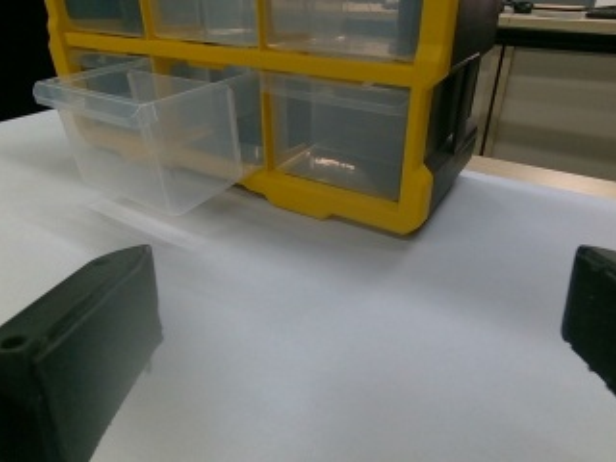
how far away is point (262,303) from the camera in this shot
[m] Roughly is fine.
0.25 m
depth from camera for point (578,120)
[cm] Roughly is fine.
119 cm
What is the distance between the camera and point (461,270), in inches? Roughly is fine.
11 in
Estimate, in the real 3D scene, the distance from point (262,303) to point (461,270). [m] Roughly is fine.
0.13 m
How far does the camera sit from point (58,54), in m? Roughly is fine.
0.43 m
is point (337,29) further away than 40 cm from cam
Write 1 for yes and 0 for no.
0
